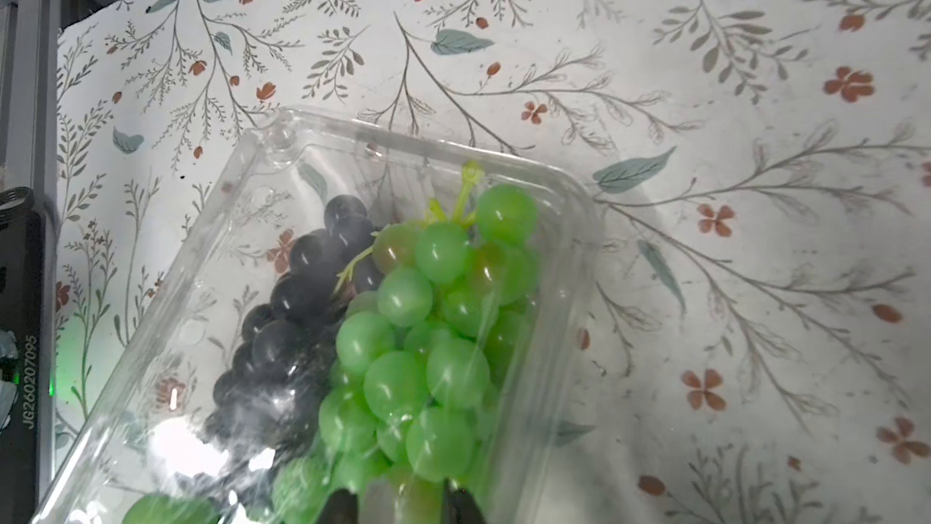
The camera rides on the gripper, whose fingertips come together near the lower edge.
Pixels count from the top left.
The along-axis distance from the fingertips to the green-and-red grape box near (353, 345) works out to 2.4 inches.
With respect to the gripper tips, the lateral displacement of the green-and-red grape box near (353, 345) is 0.7 inches left.
